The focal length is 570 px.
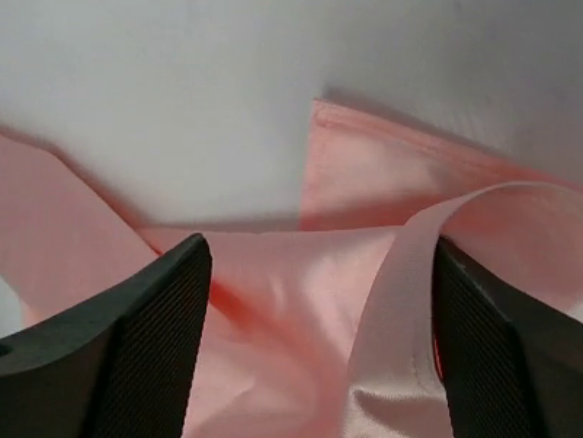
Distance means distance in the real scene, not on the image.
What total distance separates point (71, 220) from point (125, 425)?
25.4cm

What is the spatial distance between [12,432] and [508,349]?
0.210ft

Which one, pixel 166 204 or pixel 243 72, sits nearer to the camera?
pixel 243 72

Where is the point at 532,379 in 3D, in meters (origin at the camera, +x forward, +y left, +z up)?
(0.073, -0.031, -0.021)

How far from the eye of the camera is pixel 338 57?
196 mm

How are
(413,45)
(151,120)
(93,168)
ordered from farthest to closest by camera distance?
(93,168), (151,120), (413,45)

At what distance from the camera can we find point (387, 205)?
0.204 meters

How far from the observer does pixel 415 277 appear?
0.145 meters

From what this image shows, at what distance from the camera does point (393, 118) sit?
0.629 feet

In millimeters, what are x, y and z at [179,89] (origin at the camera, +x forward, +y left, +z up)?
(253, 50, 58)

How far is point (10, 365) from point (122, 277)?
244 mm

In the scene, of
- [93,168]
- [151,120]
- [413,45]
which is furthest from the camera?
[93,168]

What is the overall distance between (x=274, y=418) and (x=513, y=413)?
8.07 inches

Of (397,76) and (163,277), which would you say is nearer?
(163,277)

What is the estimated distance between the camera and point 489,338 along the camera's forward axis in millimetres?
93

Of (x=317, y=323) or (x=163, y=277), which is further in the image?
(x=317, y=323)

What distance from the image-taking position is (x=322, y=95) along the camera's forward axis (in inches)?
8.14

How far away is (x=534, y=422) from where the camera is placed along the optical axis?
0.073m

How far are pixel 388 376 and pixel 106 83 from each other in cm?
20.9

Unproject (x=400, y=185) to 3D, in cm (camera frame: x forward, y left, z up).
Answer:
(19.7, -3.8, 1.2)

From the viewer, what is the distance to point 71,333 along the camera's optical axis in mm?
86

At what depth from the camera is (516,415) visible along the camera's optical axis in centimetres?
8.0

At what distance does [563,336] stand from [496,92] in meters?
0.104
